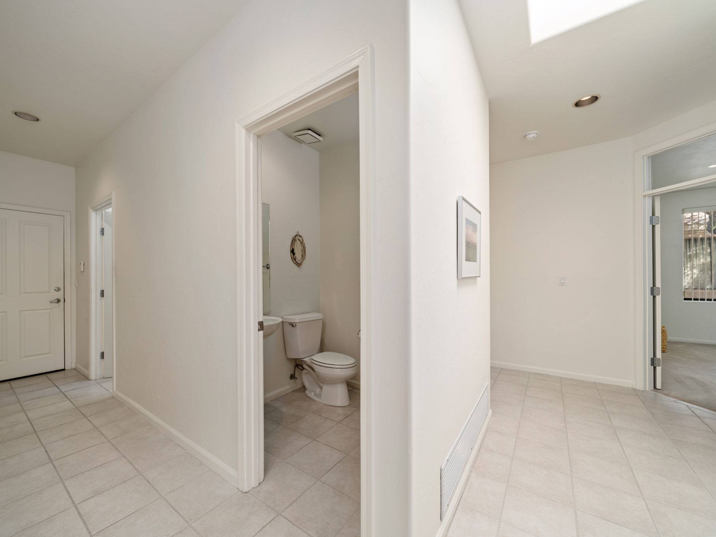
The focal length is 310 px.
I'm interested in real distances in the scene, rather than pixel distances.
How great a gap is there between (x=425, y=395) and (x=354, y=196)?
2353 millimetres

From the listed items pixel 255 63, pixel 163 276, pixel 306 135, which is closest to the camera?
pixel 255 63

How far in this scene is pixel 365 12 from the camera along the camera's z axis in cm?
118

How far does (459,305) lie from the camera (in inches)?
64.6

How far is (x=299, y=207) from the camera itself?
126 inches

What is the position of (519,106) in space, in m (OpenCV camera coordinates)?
(1.31, -1.33, 2.61)

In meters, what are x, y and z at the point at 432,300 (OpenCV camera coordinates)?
(0.29, 0.13, 1.23)

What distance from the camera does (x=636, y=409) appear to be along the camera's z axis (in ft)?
8.90

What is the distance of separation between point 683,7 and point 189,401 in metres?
3.57

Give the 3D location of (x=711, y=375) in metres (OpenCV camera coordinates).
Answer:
(3.78, 1.15, 3.53)

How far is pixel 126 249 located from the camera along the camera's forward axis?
2.57 metres

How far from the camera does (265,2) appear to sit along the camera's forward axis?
1.52 metres

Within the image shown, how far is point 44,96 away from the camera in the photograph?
225cm

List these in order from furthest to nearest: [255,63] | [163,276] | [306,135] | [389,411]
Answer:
[306,135] > [163,276] > [255,63] > [389,411]

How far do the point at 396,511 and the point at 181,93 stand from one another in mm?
2636

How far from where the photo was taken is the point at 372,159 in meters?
1.13

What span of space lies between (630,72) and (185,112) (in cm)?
303

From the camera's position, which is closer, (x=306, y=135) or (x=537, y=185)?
(x=306, y=135)

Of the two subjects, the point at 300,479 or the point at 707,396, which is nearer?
the point at 300,479

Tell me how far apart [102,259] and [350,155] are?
2994mm

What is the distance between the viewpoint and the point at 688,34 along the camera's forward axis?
6.10ft

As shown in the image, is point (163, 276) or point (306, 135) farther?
point (306, 135)

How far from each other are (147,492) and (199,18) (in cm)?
260
